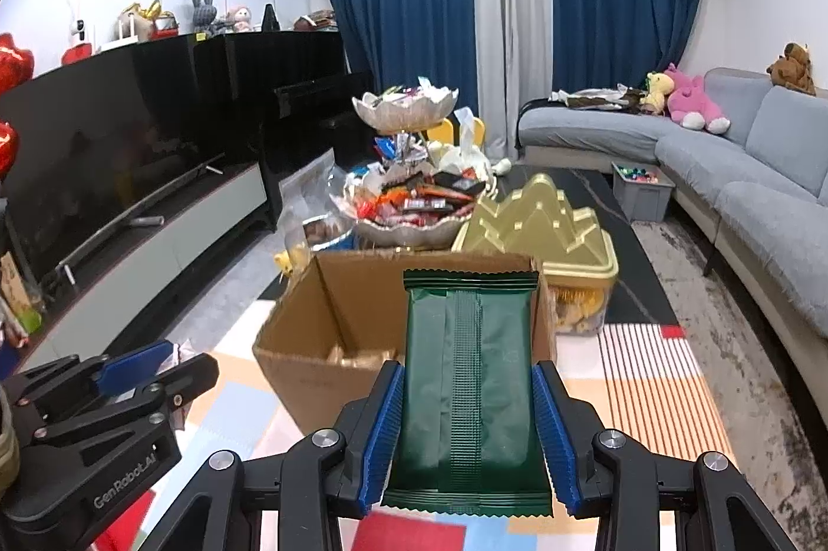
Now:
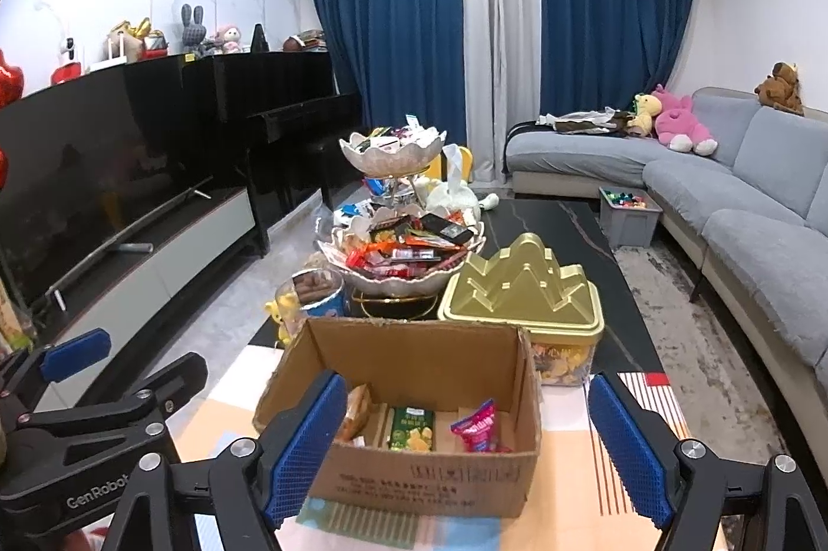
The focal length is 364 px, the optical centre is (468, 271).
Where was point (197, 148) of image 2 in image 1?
[209, 125]
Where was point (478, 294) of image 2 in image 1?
[490, 235]
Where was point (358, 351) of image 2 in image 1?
[367, 287]
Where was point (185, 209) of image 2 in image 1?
[197, 185]
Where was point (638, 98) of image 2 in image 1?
[650, 76]
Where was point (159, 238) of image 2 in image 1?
[170, 212]
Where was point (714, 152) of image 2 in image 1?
[726, 130]
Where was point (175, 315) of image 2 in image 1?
[186, 289]
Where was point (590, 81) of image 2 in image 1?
[602, 60]
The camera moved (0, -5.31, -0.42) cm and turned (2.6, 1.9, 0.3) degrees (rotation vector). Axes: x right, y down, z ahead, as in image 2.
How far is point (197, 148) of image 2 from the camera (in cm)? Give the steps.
In image 1: (209, 125)
Lens distortion: too large to triangulate
Estimated depth: about 139.7 cm
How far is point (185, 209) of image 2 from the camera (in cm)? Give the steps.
In image 1: (197, 185)
Lens distortion: too large to triangulate
Estimated depth: about 131.4 cm
